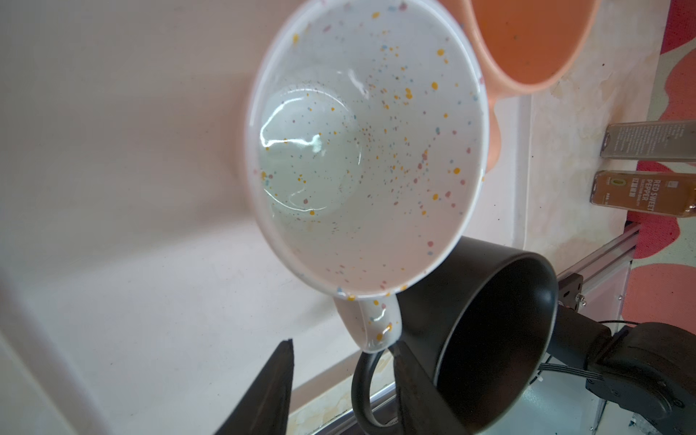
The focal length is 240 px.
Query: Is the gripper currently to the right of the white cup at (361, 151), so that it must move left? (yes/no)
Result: No
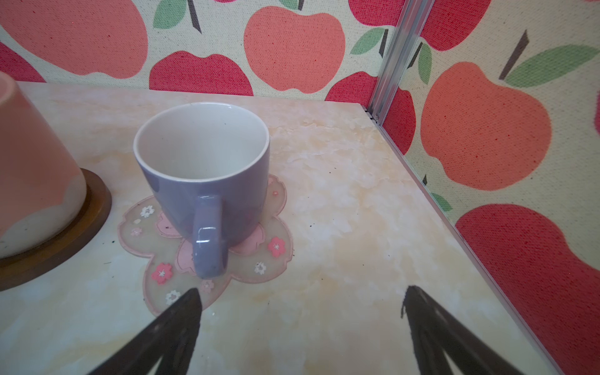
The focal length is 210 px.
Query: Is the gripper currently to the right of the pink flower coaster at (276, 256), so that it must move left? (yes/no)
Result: Yes
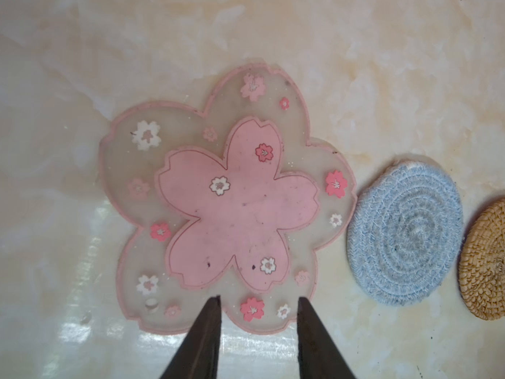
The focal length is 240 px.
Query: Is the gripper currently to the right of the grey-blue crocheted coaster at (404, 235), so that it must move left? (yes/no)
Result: No
